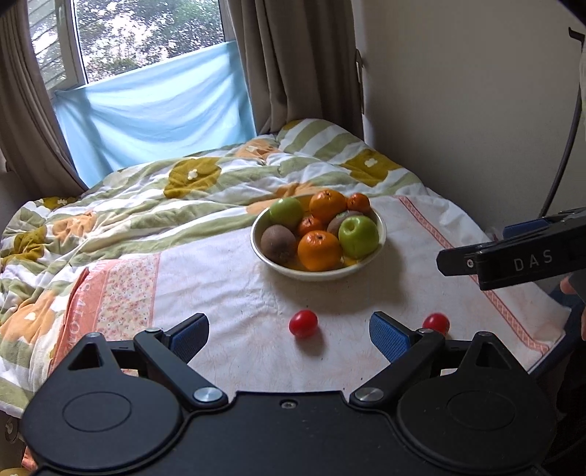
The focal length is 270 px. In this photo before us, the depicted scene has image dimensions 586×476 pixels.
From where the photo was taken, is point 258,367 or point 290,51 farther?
point 290,51

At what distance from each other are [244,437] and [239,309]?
30.1cm

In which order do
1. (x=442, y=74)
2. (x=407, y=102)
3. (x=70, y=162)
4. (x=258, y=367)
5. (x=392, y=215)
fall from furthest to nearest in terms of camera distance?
(x=70, y=162) → (x=407, y=102) → (x=442, y=74) → (x=392, y=215) → (x=258, y=367)

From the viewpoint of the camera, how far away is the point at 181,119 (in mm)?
1346

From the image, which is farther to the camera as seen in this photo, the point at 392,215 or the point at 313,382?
the point at 392,215

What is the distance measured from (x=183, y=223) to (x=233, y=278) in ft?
1.85

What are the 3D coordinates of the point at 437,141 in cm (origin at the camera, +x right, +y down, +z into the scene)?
(59.6, -45.4, 91.1)

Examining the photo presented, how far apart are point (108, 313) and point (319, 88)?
139.7 cm

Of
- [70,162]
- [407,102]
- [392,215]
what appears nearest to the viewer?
[392,215]

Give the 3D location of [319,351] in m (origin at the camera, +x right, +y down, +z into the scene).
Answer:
(0.033, 0.106, 0.286)

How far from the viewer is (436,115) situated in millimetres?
858

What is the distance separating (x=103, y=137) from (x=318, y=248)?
1597 mm

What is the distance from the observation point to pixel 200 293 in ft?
1.21

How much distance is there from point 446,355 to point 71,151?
190.5 cm

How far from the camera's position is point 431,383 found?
2.43 inches

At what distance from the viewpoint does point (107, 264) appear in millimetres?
454

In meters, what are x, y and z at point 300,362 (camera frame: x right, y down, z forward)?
(0.012, 0.116, 0.279)

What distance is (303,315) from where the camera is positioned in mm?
298

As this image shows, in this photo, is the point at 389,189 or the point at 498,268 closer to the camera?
the point at 498,268

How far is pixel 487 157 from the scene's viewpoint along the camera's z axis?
0.69 m

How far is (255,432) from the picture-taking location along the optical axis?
50mm

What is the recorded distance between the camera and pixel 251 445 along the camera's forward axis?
0.05 meters

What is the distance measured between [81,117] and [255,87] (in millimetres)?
1056
